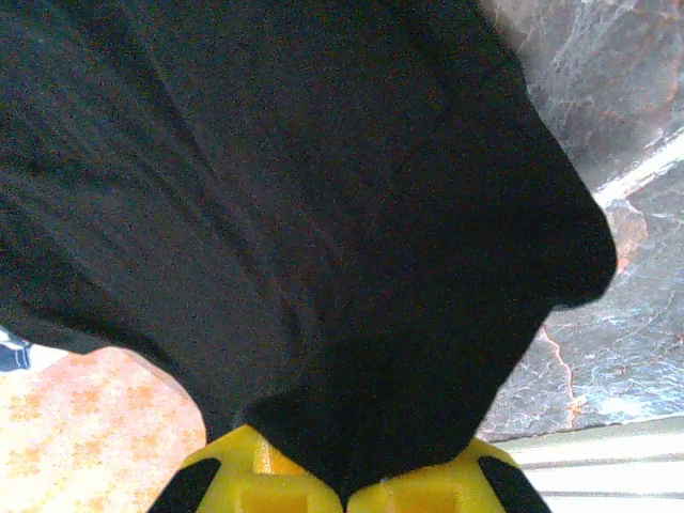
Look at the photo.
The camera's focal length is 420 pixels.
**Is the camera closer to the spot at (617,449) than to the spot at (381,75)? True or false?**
false

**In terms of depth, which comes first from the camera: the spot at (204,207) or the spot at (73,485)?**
Of the spot at (73,485) and the spot at (204,207), the one nearer the lens is the spot at (204,207).

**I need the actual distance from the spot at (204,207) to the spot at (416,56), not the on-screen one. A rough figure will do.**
The real-world distance between the spot at (204,207) and the spot at (416,56) is approximately 155 millimeters.

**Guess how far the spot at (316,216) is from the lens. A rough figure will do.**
Relative to the camera, the spot at (316,216) sits at a depth of 183 millimeters.

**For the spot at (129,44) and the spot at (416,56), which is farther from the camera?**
In this photo, of the spot at (129,44) and the spot at (416,56), the more distant one is the spot at (129,44).

